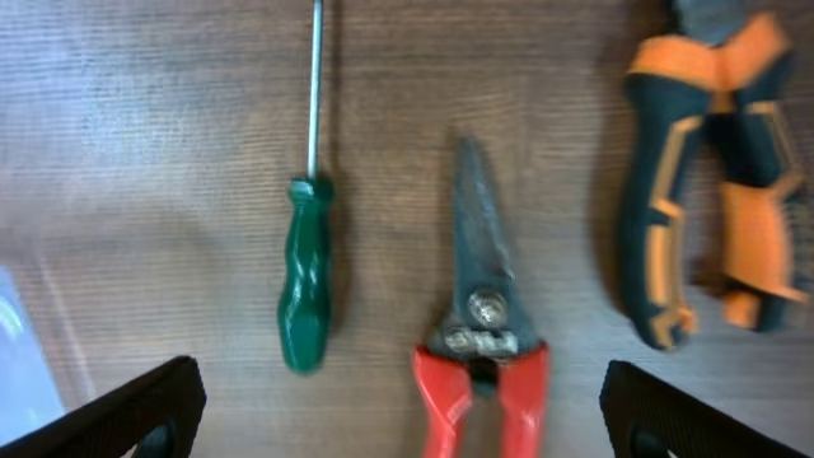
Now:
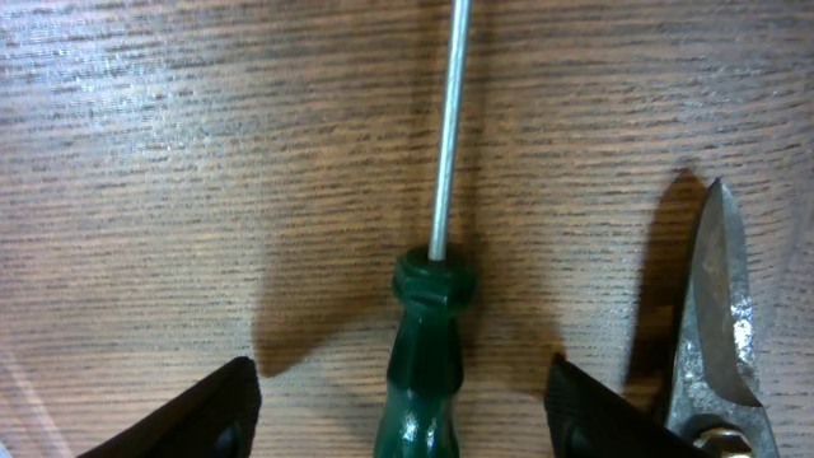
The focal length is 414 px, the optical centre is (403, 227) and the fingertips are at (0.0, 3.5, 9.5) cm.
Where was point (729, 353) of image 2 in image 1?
[486, 242]
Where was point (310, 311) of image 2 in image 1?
[243, 216]
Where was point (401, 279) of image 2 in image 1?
[292, 187]
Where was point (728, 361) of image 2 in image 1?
[486, 248]
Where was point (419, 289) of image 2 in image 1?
[299, 193]
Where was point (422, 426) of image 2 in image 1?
[301, 274]
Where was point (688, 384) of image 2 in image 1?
[465, 263]
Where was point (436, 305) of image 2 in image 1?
[309, 202]
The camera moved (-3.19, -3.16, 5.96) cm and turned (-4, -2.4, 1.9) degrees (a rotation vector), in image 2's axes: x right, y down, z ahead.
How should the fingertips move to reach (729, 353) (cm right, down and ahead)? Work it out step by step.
Same point in image 1: (486, 242)
Lens distortion: small
Without the rotation = (486, 242) rotated by (4, 2.4, -1.9) degrees = (504, 210)
Shift in x = 504 - 729 = -225 px
Pixels from centre = 504 - 403 = 101 px
Depth = (focal length × move right - pixels from centre × move ahead) / shift = (414 × (-3.19) - 101 × 5.96) / (-225) = (-1320.66 - 601.96) / (-225) = -1922.62 / (-225) = 8.5 cm
Right of the camera = (x - centre x) × depth / focal length = (729 - 403) × 8.5 / 414 = 6.7 cm
Down from the camera = (y - centre y) × depth / focal length = (353 - 227) × 8.5 / 414 = 2.6 cm
Offset = (right, down, depth) - fingertips = (6.7, 2.6, 8.5) - (0.0, 3.5, 9.5) = (6.7, -0.9, -1.0) cm
Between the fingers? no
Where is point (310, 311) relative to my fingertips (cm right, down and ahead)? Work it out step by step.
Same point in image 1: (243, 216)
Lens distortion: small
Without the rotation = (243, 216) rotated by (4, 2.4, -1.9) degrees = (261, 192)
Shift in y = 192 - 311 = -119 px
Pixels from centre = 192 - 227 = -35 px
Depth = (focal length × move down - pixels from centre × move ahead) / shift = (414 × (-3.16) - (-35) × 5.96) / (-119) = (-1308.24 - (-208.6)) / (-119) = -1099.64 / (-119) = 9.2 cm
Right of the camera = (x - centre x) × depth / focal length = (310 - 403) × 9.2 / 414 = -2.1 cm
Down from the camera = (y - centre y) × depth / focal length = (311 - 227) × 9.2 / 414 = 1.9 cm
Offset = (right, down, depth) - fingertips = (-2.1, 1.9, 9.2) - (0.0, 3.5, 9.5) = (-2.1, -1.6, -0.3) cm
Between the fingers? maybe
